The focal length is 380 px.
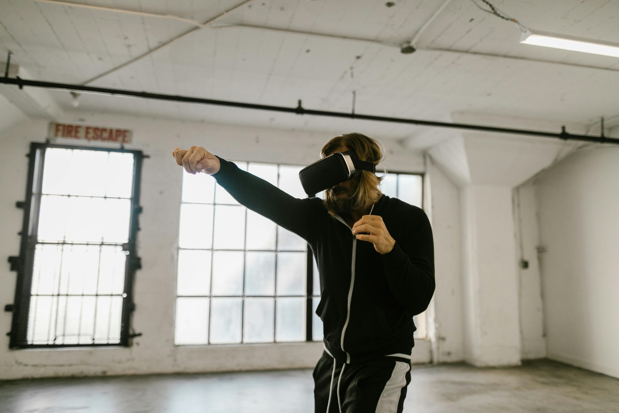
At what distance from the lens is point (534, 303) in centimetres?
547

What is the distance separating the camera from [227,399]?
358 cm

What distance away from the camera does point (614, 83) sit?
358cm

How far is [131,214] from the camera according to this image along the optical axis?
445 cm

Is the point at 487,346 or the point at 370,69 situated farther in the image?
the point at 487,346

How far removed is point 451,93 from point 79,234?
432 centimetres

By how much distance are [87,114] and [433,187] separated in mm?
4506

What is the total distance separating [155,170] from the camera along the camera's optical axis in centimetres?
456

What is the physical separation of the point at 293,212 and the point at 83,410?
3065mm

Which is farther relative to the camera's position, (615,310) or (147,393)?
(615,310)

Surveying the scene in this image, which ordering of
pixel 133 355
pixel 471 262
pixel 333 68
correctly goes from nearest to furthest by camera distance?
pixel 333 68, pixel 133 355, pixel 471 262

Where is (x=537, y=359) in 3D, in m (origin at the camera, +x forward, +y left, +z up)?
(5.32, -3.19, -2.14)

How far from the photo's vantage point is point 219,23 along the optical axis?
9.05 ft

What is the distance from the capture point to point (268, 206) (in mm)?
1401

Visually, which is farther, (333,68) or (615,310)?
(615,310)

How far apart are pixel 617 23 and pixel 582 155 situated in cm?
281

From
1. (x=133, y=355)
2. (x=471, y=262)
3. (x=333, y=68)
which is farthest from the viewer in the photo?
(x=471, y=262)

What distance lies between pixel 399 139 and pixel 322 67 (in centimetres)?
229

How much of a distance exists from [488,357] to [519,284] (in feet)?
4.05

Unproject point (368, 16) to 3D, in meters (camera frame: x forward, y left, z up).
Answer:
(2.64, -0.41, 1.32)

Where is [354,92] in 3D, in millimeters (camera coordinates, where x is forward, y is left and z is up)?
(3857, -454, 1157)

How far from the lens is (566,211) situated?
527 centimetres

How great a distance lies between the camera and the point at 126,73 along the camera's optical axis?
11.6 ft
